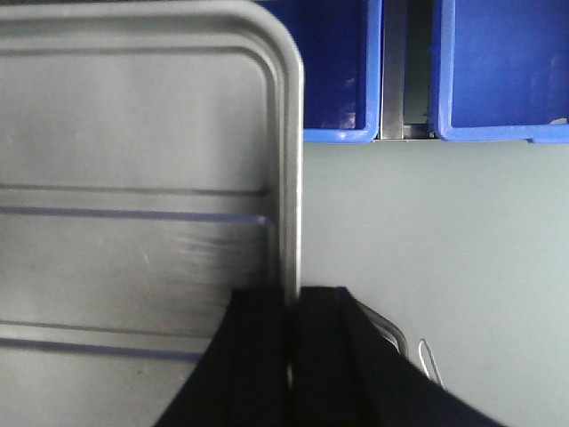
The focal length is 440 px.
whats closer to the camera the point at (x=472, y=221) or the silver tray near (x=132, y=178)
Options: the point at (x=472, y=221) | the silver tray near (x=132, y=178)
the silver tray near (x=132, y=178)
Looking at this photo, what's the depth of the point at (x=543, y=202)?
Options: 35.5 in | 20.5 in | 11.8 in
35.5 in
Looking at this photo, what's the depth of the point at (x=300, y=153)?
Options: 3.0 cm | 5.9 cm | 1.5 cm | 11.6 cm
11.6 cm
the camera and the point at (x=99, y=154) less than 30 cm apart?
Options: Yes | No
Yes
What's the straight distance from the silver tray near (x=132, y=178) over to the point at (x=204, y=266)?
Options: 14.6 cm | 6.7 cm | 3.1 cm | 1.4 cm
3.1 cm
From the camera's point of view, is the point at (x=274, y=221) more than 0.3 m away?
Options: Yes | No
No
